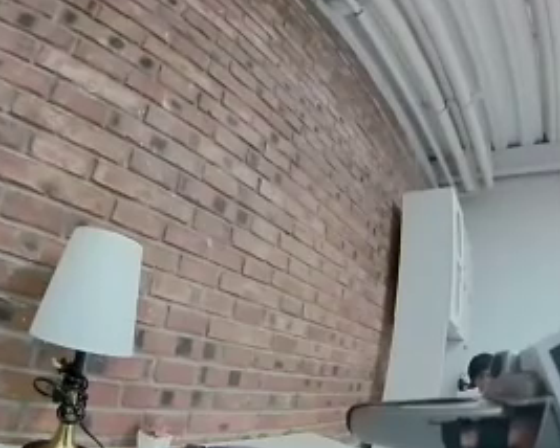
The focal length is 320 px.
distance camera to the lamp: 34 cm.
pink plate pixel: Not in this picture.
